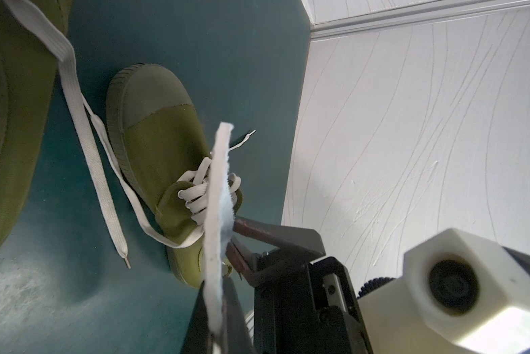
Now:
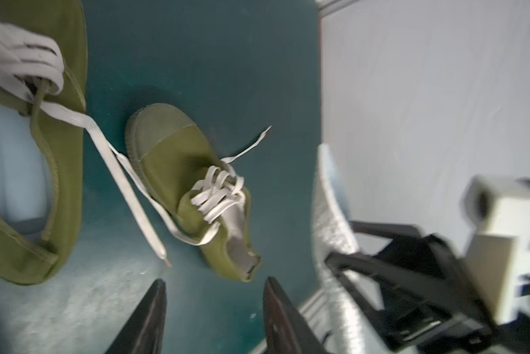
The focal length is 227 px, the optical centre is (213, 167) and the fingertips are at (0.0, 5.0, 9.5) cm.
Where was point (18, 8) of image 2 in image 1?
out of view
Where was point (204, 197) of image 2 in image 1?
[196, 192]
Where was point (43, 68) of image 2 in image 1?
out of view
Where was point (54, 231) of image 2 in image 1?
out of view
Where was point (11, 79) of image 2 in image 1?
out of view
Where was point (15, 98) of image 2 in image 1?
out of view
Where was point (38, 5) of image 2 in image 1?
out of view
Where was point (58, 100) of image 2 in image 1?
[33, 0]
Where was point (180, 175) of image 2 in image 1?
[168, 161]
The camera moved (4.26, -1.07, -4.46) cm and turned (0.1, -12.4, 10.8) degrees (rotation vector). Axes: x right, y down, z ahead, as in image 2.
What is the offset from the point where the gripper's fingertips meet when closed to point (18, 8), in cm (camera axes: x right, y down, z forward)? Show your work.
Match in image 1: out of view, so can't triangulate
Estimated depth ≈ 16.2 cm
Right of the camera ≈ -14.0 cm
Down from the camera ≈ -10.7 cm
Offset = (right, down, depth) − fingertips = (-14.0, -10.7, 16.2) − (0.0, 5.0, 9.5) = (-14.0, -15.7, 6.7) cm
Would the fingertips close on that exact spot? no
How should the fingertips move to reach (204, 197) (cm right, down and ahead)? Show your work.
Match in image 1: (196, 192)
Lens distortion: small
Without the rotation = (196, 192) rotated by (-0.1, 12.4, -10.8) degrees = (250, 191)
Disparity in x = 250 − 204 = 46 px
Pixels from centre = 250 − 213 = 37 px
Depth = (focal length × move right − pixels from centre × move ahead) / disparity = (227 × 4.26 − 37 × (-4.46)) / 46 = (967.02 − (-165.02)) / 46 = 1132.04 / 46 = 24.6 cm
Right of the camera ≈ -1.0 cm
Down from the camera ≈ 3.0 cm
Offset = (right, down, depth) − fingertips = (-1.0, 3.0, 24.6) − (0.0, 5.0, 9.5) = (-1.0, -2.0, 15.1) cm
Would the fingertips close on that exact spot? no
